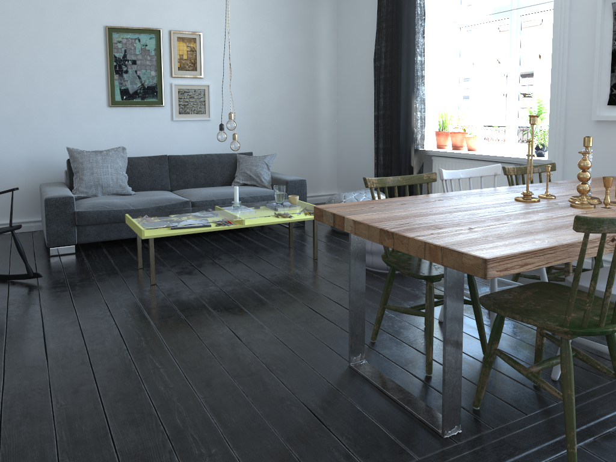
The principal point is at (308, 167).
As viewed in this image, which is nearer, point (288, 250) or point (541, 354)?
point (541, 354)

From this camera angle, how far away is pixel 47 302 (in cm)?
322

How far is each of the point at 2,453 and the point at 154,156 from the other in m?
3.78

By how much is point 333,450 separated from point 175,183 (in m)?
3.98

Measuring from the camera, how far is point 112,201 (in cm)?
460

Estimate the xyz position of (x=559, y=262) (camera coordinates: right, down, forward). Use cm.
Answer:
(79, 30, 167)

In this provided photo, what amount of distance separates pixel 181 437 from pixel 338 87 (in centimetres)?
528

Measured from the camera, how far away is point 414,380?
2.25m

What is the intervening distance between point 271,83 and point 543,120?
10.1ft

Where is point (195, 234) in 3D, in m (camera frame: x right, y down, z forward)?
(-1.07, 0.63, 5.04)

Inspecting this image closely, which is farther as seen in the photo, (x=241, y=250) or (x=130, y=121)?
(x=130, y=121)

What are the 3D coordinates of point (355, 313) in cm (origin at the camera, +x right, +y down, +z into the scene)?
(21, 65, 236)

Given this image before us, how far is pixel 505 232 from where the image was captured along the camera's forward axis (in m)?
1.86

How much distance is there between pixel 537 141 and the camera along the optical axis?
4275 mm

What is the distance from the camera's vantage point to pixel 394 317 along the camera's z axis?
2952 millimetres

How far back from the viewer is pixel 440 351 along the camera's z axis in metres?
2.53

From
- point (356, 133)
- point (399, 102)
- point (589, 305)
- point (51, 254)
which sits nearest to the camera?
point (589, 305)

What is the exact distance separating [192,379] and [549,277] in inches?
76.4

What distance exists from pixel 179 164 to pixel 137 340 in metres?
2.97

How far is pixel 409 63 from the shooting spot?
207 inches

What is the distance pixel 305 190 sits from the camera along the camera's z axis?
5.31 metres

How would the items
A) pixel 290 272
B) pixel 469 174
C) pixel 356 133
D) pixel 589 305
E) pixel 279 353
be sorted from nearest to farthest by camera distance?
pixel 589 305
pixel 279 353
pixel 469 174
pixel 290 272
pixel 356 133
